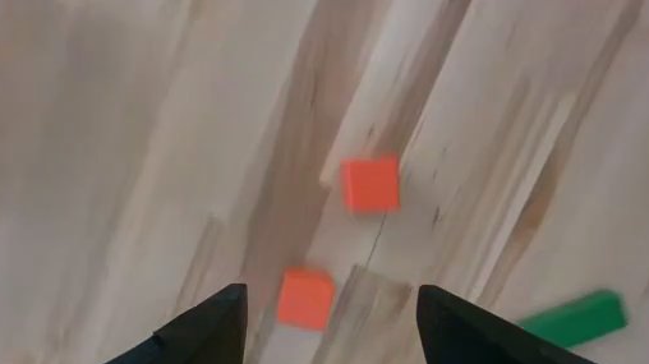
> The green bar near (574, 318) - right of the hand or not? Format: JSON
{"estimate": true}
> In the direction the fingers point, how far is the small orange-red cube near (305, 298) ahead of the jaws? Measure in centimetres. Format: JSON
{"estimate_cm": 12.6}
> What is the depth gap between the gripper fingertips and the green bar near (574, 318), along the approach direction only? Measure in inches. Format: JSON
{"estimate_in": 5.6}
